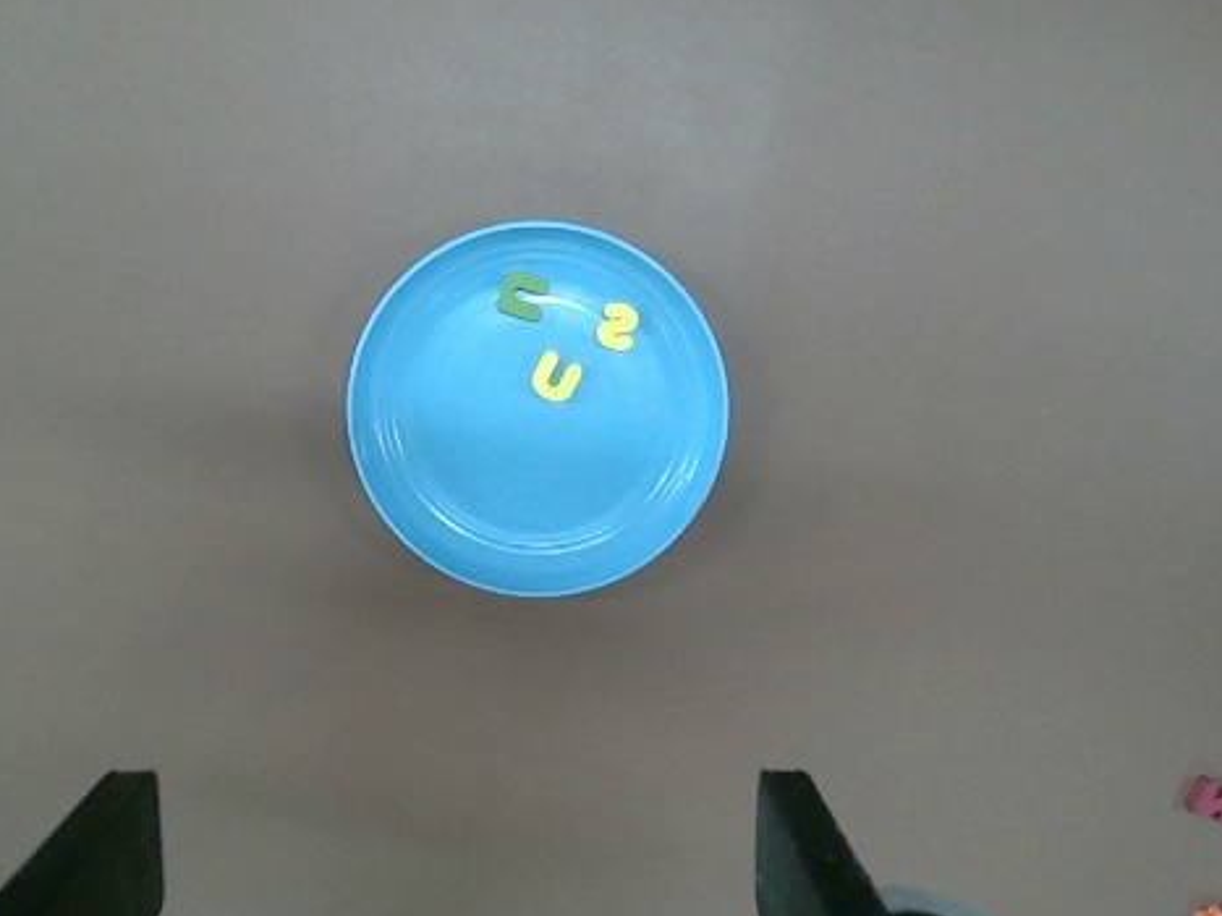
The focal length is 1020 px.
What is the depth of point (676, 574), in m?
0.566
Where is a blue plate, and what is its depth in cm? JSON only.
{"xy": [464, 480], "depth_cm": 55.1}
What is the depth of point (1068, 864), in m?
0.593
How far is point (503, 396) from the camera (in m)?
0.543
